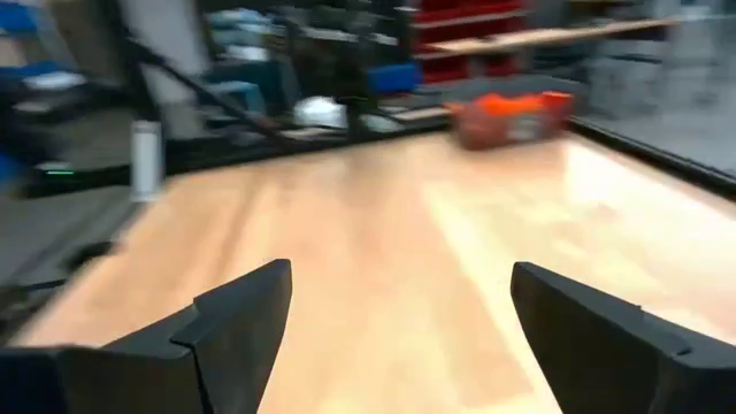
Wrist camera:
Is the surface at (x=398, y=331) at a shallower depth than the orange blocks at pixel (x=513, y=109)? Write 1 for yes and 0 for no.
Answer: 1
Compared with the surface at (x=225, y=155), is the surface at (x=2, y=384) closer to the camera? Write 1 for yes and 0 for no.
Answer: 1
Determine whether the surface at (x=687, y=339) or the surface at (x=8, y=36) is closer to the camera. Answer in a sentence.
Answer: The surface at (x=687, y=339) and the surface at (x=8, y=36) differ in depth, and the closer of them is the surface at (x=687, y=339).
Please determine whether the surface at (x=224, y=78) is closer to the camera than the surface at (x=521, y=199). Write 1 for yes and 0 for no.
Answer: 0
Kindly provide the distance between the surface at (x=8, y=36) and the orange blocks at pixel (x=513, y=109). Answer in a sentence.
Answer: A string stretched from the surface at (x=8, y=36) to the orange blocks at pixel (x=513, y=109) would measure 442.2 centimeters.
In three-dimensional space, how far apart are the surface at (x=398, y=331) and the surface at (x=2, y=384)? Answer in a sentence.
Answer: The distance from the surface at (x=398, y=331) to the surface at (x=2, y=384) is 27.3 centimeters.
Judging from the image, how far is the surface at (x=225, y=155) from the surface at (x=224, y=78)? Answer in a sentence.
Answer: distance from the surface at (x=225, y=155) to the surface at (x=224, y=78) is roughly 210.5 centimeters
